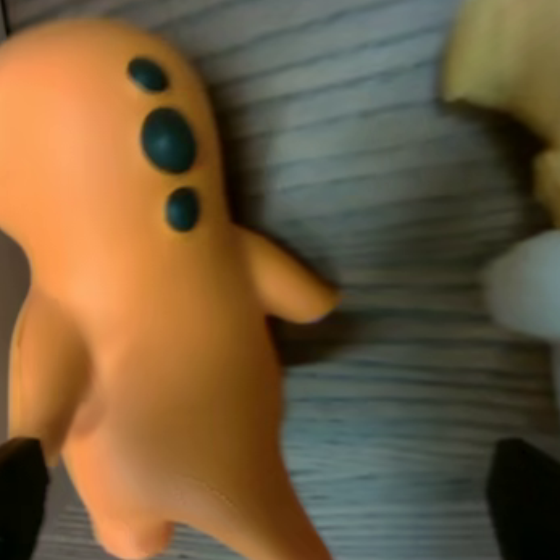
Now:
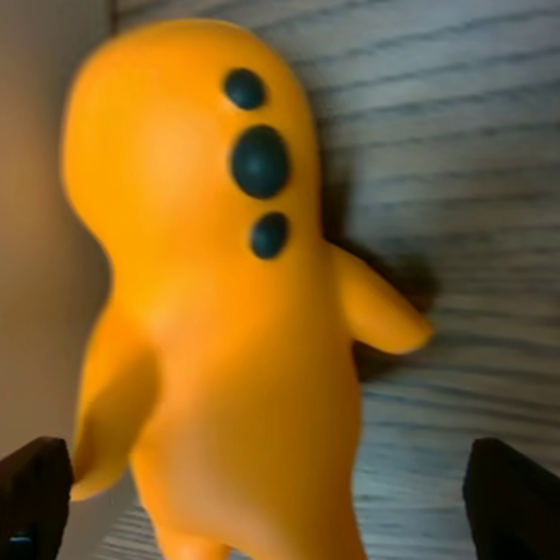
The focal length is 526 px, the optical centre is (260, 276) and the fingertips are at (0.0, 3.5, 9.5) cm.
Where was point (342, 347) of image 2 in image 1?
[257, 320]
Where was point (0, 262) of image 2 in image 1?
out of view
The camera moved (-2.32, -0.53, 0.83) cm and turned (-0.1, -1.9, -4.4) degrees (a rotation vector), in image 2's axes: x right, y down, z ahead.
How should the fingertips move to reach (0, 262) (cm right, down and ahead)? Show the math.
Same point in image 1: out of view, so can't triangulate
Depth by eye ≈ 12.2 cm
Right of the camera = (x - centre x) · depth / focal length = (0 - 260) · 12.2 / 526 = -6.0 cm
Down from the camera = (y - centre y) · depth / focal length = (262 - 276) · 12.2 / 526 = -0.3 cm
From the fingertips = (right, down, depth) - fingertips = (-6.0, -0.3, 12.2) - (0.0, 3.5, 9.5) = (-6.0, -3.8, 2.7) cm
Between the fingers? no
